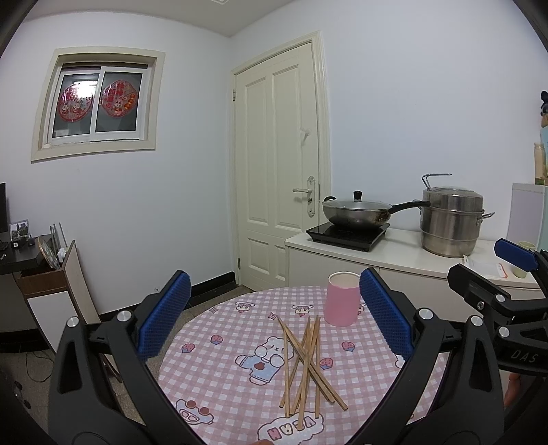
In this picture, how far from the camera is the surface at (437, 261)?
The surface at (437, 261) appears at a camera distance of 54 cm.
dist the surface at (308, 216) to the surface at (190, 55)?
The segment joining the surface at (308, 216) and the surface at (190, 55) has a length of 172 cm.
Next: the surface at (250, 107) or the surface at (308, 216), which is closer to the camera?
When the surface at (250, 107) and the surface at (308, 216) are compared by distance to the camera, the closer is the surface at (308, 216).
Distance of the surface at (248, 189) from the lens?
The surface at (248, 189) is at a depth of 172 cm.
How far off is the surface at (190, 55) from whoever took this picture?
Seen from the camera, the surface at (190, 55) lies at a depth of 139 cm.
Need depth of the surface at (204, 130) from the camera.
The distance between the lens and the surface at (204, 130) is 164 cm.
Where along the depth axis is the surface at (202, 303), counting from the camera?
From the viewpoint of this photo, the surface at (202, 303) is 162 cm away.
